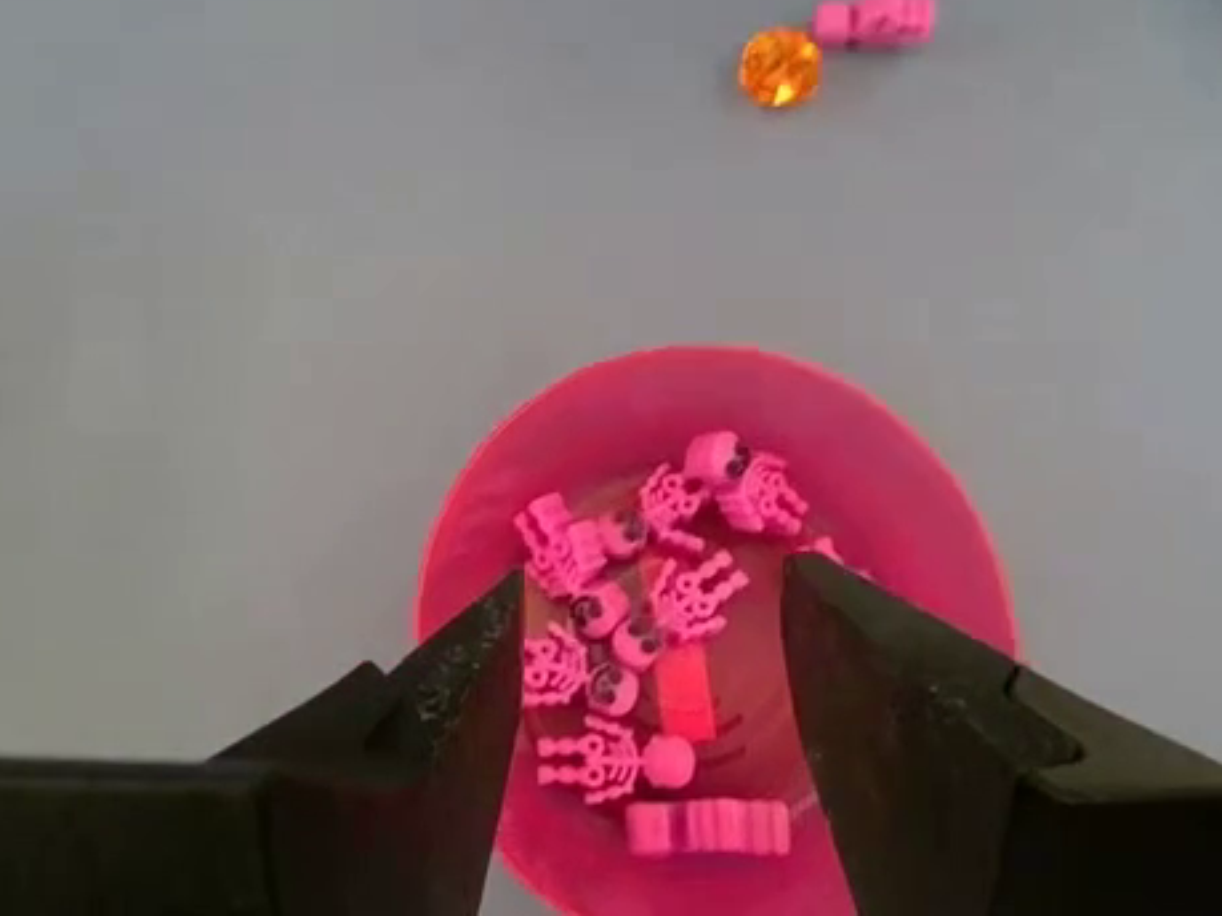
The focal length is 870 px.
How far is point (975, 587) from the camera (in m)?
0.18
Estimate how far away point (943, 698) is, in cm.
6.8
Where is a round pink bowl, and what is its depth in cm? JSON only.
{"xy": [613, 422], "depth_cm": 20.0}
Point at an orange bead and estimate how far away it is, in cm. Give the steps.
Pixel: (778, 54)
Endpoints: (780, 27), (780, 105)
Size in the image = 105 - 27 = 78 px
True size ~ 2.3 cm
Depth = focal length * true size / size in the image = 870 * 2.3 / 78 = 25.7 cm
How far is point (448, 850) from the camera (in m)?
0.07
